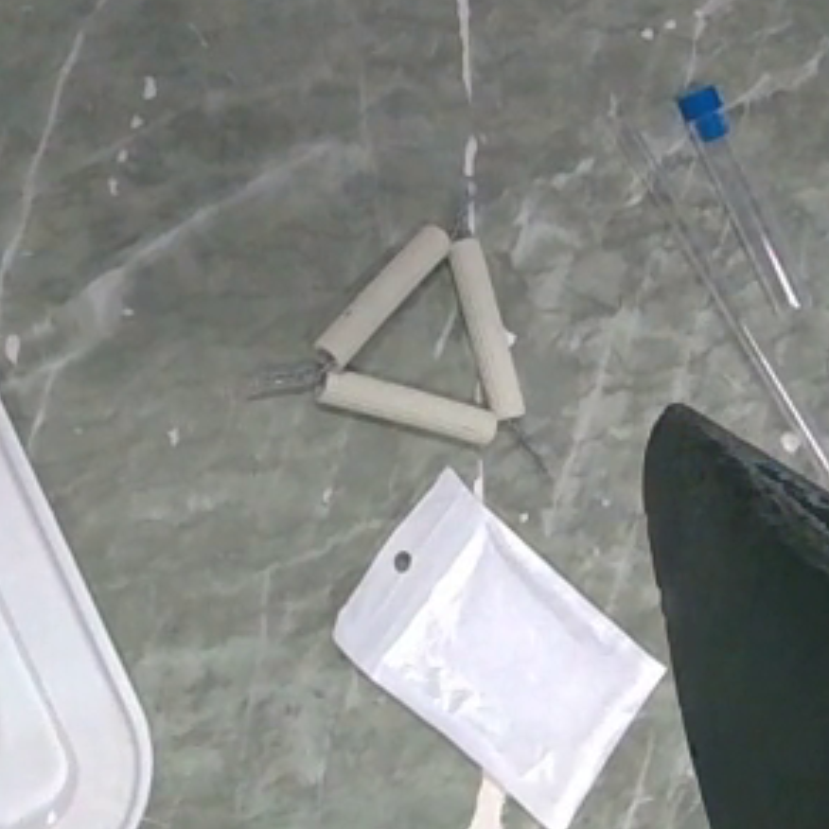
**Question:** Set the gripper width for the white packet: how wide is it (mm)?
**Answer:** 57 mm

